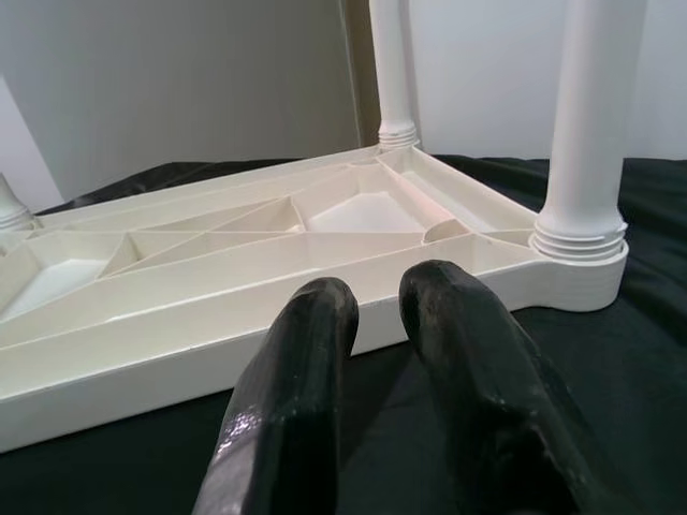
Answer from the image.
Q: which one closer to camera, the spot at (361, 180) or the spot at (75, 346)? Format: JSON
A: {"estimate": "spot at (75, 346)"}
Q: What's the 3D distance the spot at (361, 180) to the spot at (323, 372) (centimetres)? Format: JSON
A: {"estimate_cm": 40.5}
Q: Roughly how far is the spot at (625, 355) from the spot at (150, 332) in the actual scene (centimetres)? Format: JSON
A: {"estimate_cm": 23.2}
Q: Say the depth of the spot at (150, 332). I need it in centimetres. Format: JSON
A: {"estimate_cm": 22.3}
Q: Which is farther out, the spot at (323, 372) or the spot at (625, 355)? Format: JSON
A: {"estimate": "spot at (625, 355)"}
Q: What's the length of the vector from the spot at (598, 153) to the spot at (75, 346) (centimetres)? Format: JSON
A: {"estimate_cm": 27.6}
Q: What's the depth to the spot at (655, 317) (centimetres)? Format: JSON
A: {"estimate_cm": 22.6}
